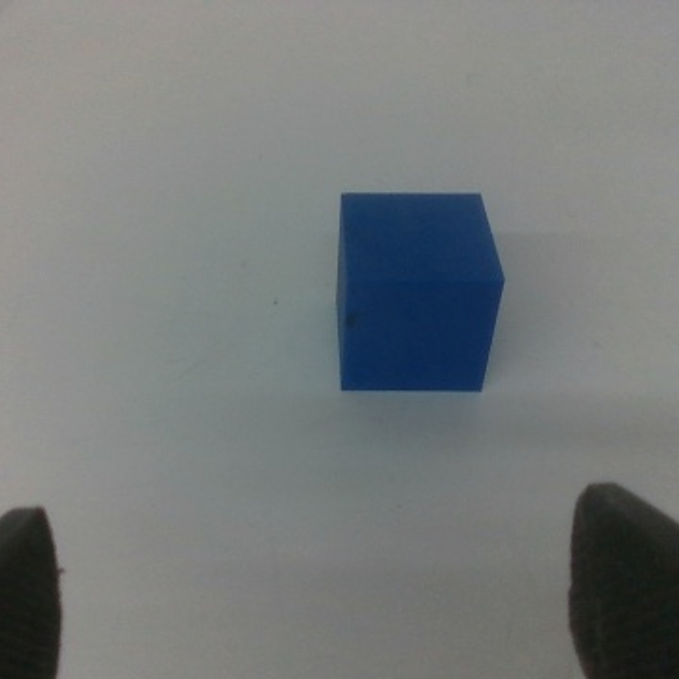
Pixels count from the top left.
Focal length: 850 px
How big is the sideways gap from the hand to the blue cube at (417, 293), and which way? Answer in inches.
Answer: About 1.3 in right, I think.
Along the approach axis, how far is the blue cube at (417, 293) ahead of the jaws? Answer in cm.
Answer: About 14.6 cm, forward only.
